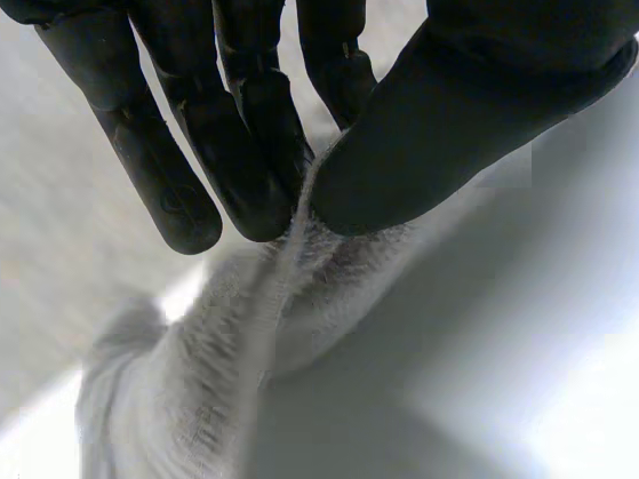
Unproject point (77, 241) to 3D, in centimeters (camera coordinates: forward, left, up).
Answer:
(59.3, 32.4, -0.3)

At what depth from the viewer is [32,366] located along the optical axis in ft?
1.907

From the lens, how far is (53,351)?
0.590m

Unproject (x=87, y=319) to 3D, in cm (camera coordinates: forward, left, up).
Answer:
(60.6, 31.8, -11.0)

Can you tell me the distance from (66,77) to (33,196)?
159mm

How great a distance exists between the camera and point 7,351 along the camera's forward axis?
0.568 m

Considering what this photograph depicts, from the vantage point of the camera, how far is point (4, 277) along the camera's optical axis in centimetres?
55.9

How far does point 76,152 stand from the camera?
583 mm

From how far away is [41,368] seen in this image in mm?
586

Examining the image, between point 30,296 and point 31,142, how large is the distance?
199 mm

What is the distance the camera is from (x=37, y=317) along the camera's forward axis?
57.9 cm

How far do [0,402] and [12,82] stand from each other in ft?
1.338

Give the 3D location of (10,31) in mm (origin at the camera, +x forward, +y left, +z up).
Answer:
(540, 376, 254)

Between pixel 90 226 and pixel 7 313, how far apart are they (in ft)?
0.491

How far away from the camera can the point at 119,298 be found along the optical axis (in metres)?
0.623

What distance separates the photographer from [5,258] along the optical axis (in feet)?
1.831
